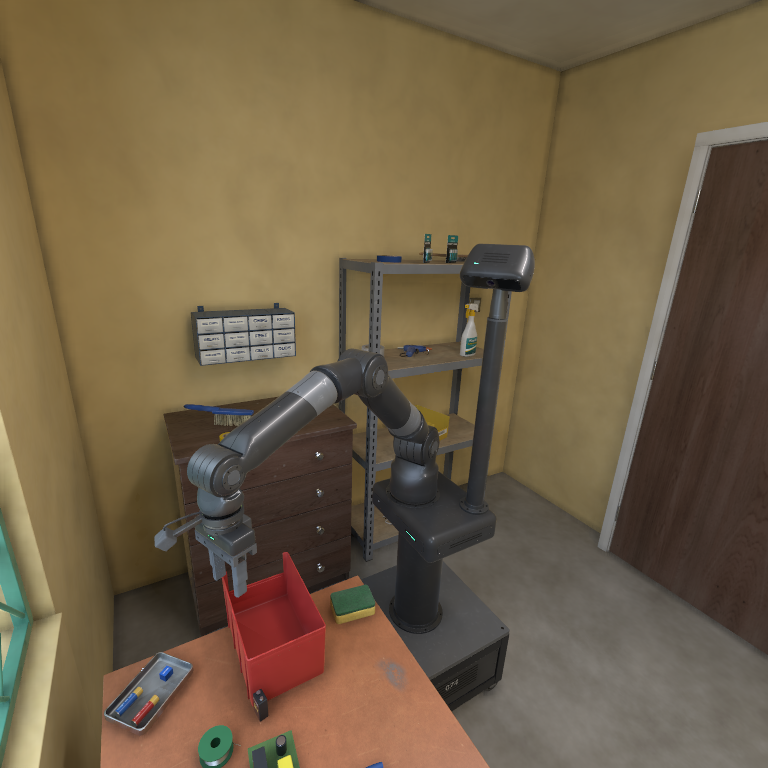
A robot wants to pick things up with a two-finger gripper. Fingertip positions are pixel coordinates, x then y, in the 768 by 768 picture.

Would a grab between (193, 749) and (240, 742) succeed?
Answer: Yes

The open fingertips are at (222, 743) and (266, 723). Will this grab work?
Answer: No

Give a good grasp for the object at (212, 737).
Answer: [[192, 761], [239, 739]]

